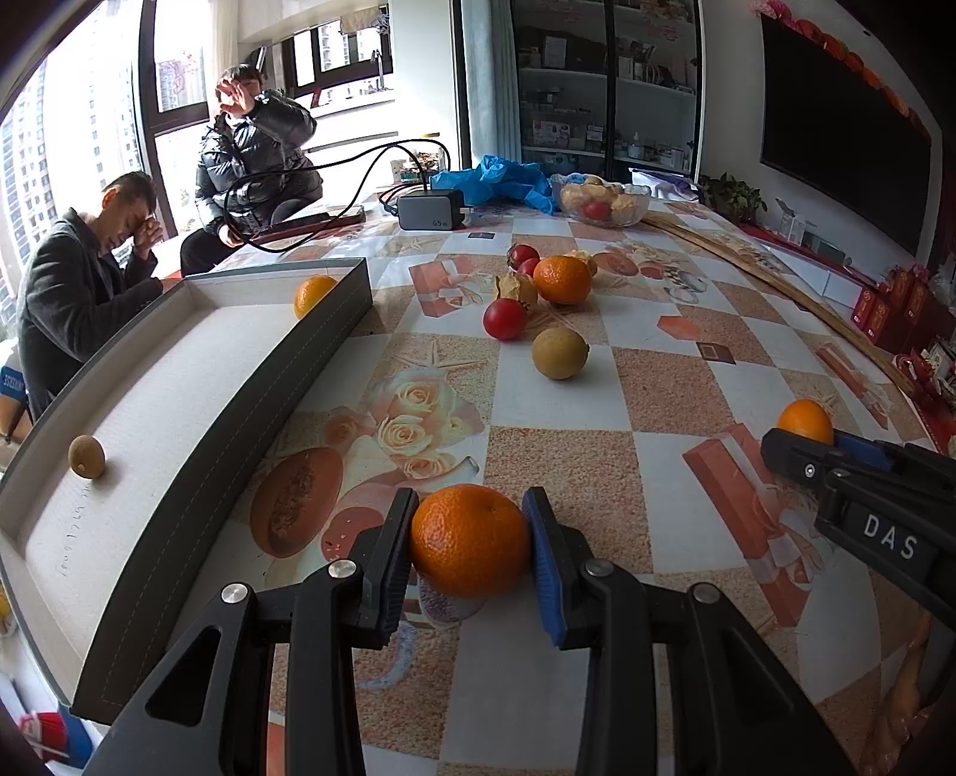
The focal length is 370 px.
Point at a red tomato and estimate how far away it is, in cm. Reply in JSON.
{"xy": [506, 316], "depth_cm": 19.8}
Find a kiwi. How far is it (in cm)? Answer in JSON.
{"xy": [559, 351], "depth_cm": 16.7}
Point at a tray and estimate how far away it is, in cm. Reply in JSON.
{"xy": [187, 397], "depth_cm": 18.4}
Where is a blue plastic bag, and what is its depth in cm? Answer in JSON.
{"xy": [496, 179], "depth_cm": 39.3}
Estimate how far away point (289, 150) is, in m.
0.981
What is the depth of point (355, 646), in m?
0.064
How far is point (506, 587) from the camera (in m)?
0.097
